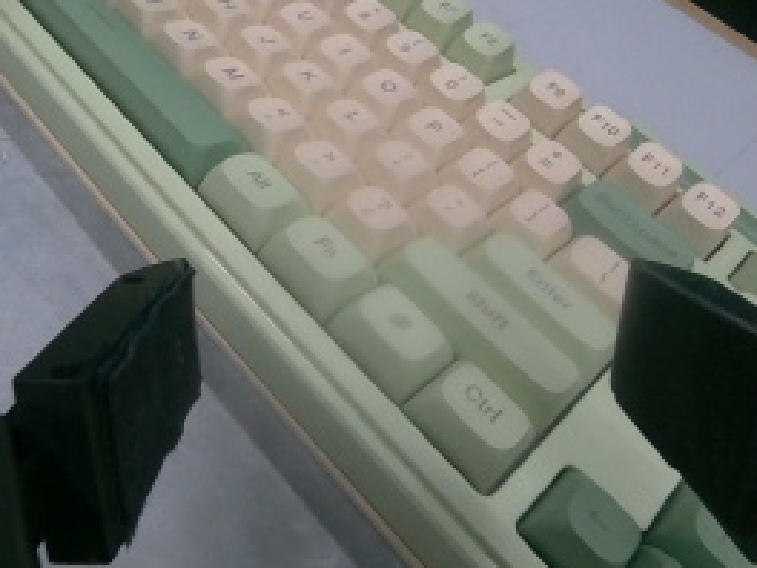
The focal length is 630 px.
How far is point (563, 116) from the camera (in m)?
0.19
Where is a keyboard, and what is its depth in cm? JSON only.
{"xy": [411, 202], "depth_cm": 15.8}
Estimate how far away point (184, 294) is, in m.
0.09
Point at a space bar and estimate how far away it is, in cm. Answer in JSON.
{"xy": [179, 121], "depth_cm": 15.0}
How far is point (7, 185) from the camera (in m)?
0.16
